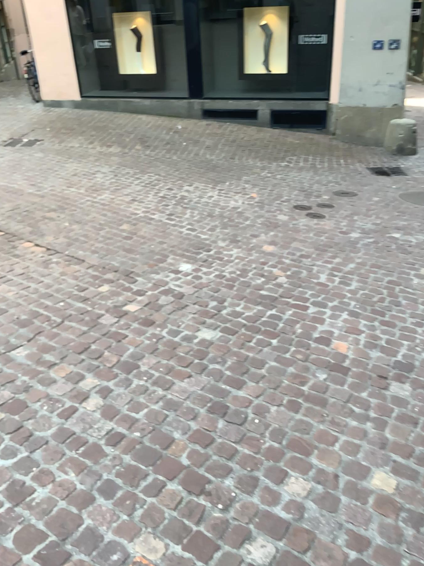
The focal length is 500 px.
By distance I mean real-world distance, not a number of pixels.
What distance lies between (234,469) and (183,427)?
1.04ft

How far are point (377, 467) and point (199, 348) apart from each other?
112cm

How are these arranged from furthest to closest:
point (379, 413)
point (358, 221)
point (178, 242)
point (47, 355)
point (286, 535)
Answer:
point (358, 221)
point (178, 242)
point (47, 355)
point (379, 413)
point (286, 535)

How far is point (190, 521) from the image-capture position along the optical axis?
1.72 meters

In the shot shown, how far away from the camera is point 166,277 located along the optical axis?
361 centimetres

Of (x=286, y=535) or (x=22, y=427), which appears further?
(x=22, y=427)

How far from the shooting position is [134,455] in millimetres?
1994

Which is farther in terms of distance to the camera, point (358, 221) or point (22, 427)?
point (358, 221)

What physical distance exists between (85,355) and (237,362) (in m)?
0.80

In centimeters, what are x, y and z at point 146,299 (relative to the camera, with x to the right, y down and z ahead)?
(-43, 10, 329)

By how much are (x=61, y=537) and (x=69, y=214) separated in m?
3.56

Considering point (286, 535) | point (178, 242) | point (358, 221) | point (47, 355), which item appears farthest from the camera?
point (358, 221)

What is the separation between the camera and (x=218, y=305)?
322cm

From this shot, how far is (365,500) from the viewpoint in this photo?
6.00 ft

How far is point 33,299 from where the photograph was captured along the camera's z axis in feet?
10.6

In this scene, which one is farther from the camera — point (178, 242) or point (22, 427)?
point (178, 242)

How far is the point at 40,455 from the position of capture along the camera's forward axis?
1.97 meters

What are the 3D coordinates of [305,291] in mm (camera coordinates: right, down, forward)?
(640, 62, 3435)

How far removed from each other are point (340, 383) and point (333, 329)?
0.55 m

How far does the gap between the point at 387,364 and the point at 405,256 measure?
1650 mm

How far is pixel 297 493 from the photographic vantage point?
6.08 feet

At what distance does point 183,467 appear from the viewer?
1.94 meters

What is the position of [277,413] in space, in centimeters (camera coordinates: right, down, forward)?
(29, 59, 226)
